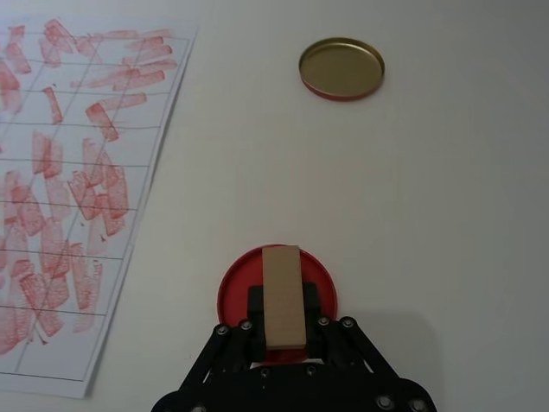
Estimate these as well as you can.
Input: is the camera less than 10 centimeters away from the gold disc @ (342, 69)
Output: no
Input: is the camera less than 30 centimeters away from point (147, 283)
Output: yes
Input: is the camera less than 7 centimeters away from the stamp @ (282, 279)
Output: no
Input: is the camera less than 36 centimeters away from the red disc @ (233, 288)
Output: yes
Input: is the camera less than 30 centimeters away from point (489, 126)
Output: yes
